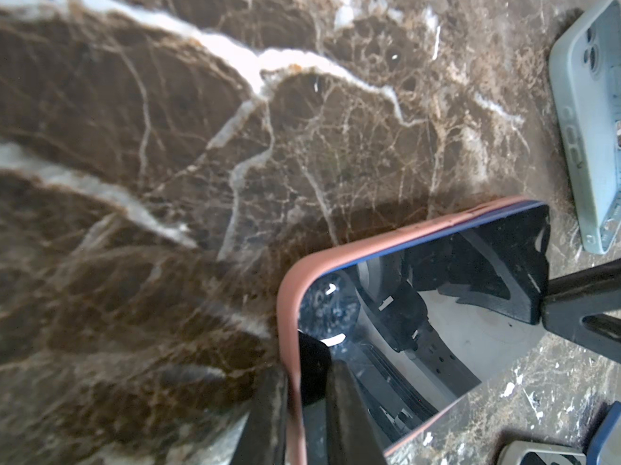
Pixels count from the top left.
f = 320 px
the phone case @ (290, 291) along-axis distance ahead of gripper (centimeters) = 0.8
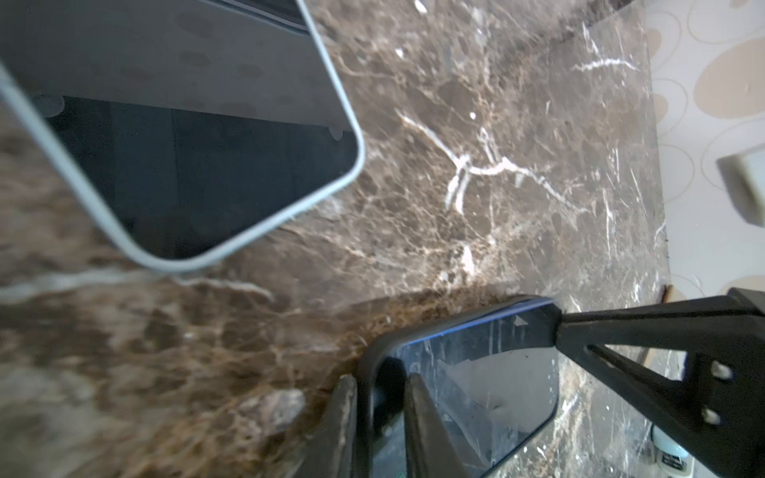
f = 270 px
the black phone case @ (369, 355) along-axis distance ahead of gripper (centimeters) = 0.9
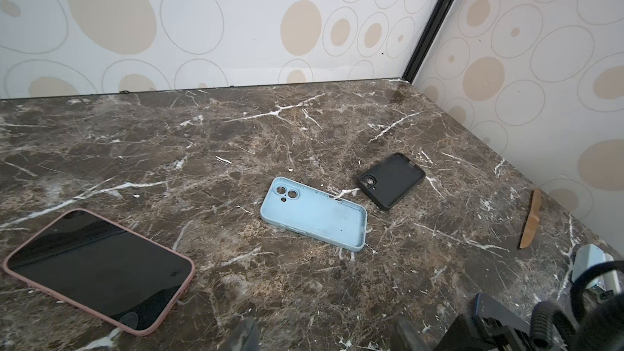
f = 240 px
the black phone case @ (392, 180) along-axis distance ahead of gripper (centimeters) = 34.2
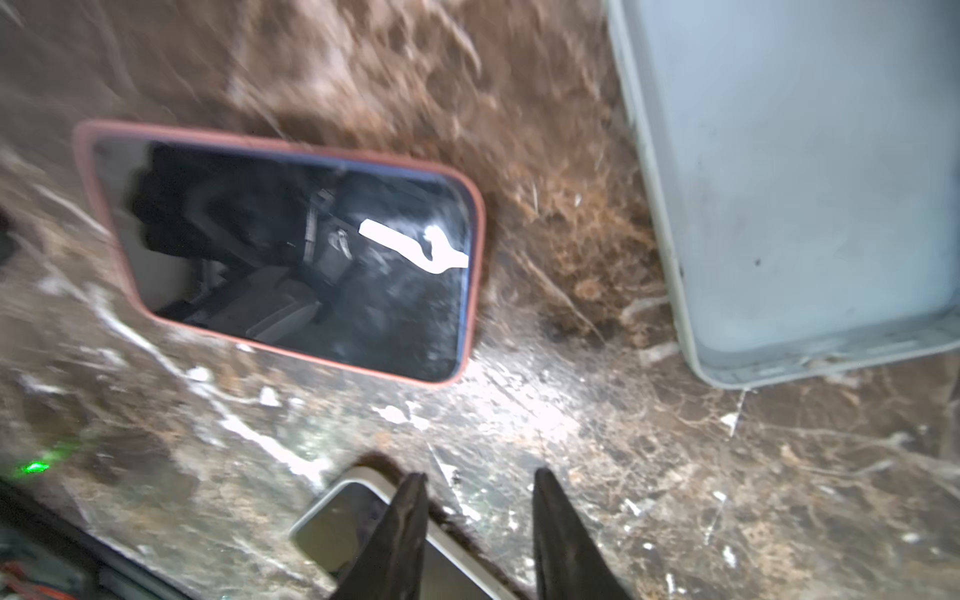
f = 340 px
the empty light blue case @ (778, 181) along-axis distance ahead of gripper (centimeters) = 3.5
